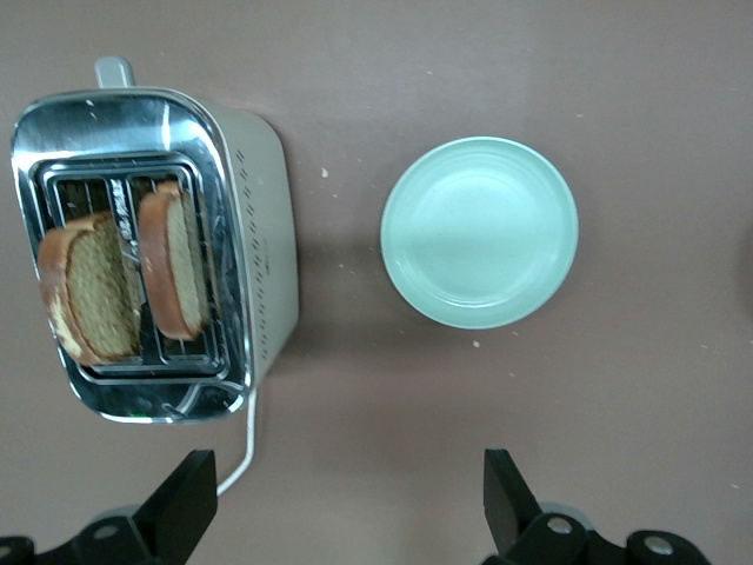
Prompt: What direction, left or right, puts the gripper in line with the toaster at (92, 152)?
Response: Left.

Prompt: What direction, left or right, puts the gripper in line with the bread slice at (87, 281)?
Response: Left.

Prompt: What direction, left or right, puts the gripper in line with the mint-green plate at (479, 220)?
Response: Right.

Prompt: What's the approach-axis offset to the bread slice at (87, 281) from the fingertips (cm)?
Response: 15.0 centimetres.

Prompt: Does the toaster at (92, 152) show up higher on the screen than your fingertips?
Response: Yes.

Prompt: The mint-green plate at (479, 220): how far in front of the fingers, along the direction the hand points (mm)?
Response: 329 millimetres.

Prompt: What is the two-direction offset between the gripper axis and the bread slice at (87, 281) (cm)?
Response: 19.0 centimetres left, then 5.3 centimetres up.

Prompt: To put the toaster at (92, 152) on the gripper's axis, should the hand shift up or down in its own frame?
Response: Up.

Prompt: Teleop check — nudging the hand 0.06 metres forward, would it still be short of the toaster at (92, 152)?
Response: Yes.

